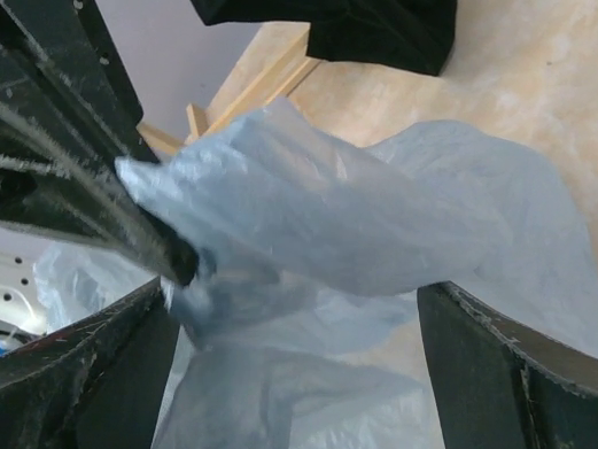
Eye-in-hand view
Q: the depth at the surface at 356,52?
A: The camera is 533 millimeters from the surface at 356,52.
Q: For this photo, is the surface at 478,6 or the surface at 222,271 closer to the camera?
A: The surface at 222,271 is closest.
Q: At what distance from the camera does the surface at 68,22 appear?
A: It's 113 millimeters away.
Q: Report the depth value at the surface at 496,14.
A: It's 441 millimeters away.
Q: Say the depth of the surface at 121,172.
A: Roughly 104 millimeters.
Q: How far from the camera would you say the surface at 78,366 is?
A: 84 millimeters, roughly.
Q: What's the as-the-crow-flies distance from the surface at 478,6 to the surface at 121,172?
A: My estimate is 456 millimeters.
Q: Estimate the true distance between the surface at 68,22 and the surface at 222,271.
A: ~67 millimeters
